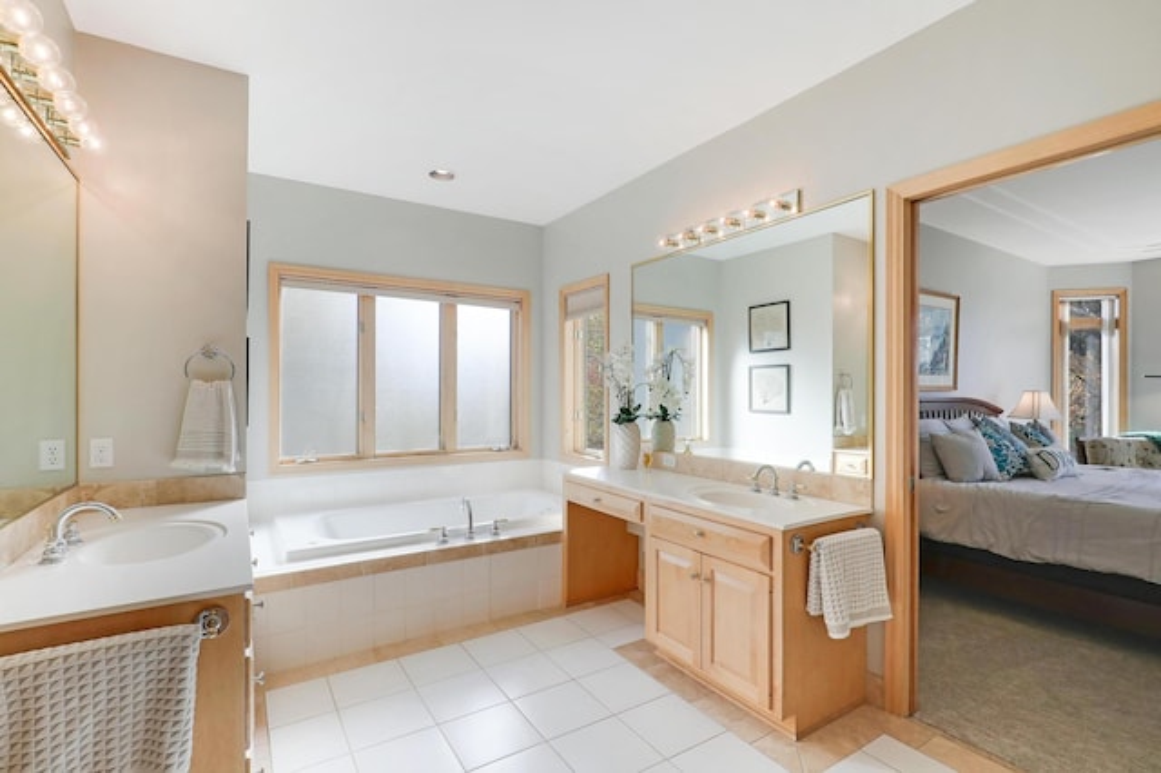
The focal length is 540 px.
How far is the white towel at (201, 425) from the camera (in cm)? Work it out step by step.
Endpoints: (205, 381), (205, 472)
Physical size ≈ 37.2 cm
Size in pixels = 472 − 381 = 91 px
Distance from the camera = focal length × physical size ÷ size in pixels = 540 × 37.2 ÷ 91 = 220.7 cm
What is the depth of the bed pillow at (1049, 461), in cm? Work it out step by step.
Endpoints: (1028, 463), (1076, 463)
Physical size ≈ 31.5 cm
Size in pixels = 1076 − 1028 = 48 px
Distance from the camera = focal length × physical size ÷ size in pixels = 540 × 31.5 ÷ 48 = 354.4 cm
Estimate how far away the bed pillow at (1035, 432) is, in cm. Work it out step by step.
Endpoints: (1008, 420), (1055, 445)
Physical size ≈ 39.4 cm
Size in pixels = √((1055 − 1008)² + (445 − 420)²) = 53 px
Distance from the camera = focal length × physical size ÷ size in pixels = 540 × 39.4 ÷ 53 = 401.4 cm
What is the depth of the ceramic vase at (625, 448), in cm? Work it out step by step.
Endpoints: (626, 422), (626, 470)
Physical size ≈ 29.6 cm
Size in pixels = 470 − 422 = 48 px
Distance from the camera = focal length × physical size ÷ size in pixels = 540 × 29.6 ÷ 48 = 333.0 cm
